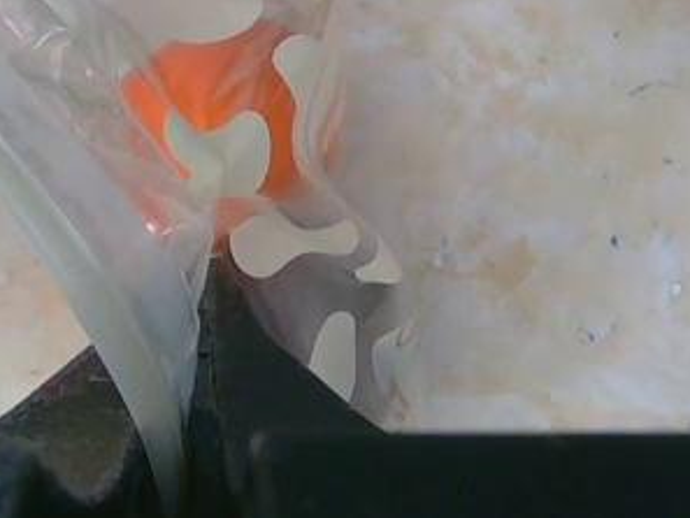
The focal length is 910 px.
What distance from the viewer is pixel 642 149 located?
340 millimetres

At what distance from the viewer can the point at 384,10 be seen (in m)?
0.336

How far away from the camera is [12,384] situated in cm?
31.4

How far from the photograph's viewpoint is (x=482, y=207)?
0.334 meters

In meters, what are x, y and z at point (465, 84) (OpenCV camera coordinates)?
(0.043, -0.064, 0.337)

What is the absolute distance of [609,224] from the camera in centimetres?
33.7

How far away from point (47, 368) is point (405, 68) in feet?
0.551

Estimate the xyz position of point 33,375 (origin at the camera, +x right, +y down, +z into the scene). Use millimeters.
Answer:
(-109, 41, 315)

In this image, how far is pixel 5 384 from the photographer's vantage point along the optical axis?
31.4cm

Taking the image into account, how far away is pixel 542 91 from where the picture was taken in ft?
1.112

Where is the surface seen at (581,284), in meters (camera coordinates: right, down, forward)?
(0.081, 0.008, 0.334)

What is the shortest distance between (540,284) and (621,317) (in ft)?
0.097

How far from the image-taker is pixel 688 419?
33.4cm

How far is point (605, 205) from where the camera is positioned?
0.337 metres
